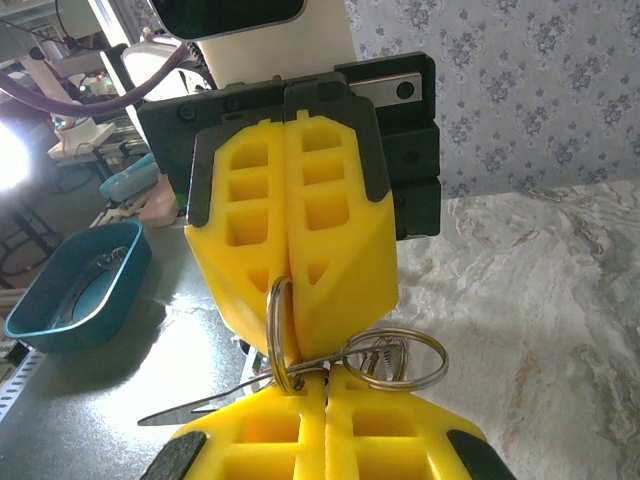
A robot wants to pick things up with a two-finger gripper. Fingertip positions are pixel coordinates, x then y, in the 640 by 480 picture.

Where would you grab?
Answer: [[184, 419], [187, 398]]

